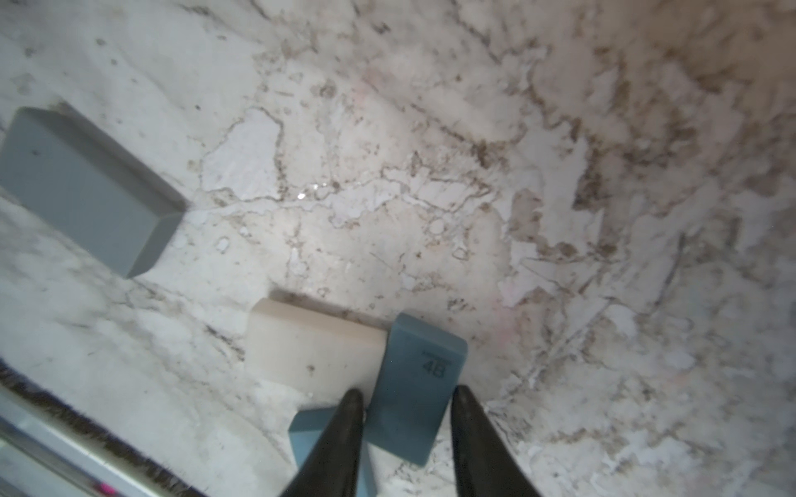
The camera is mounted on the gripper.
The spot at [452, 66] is 0 cm above the work surface.
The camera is 9 cm above the work surface.
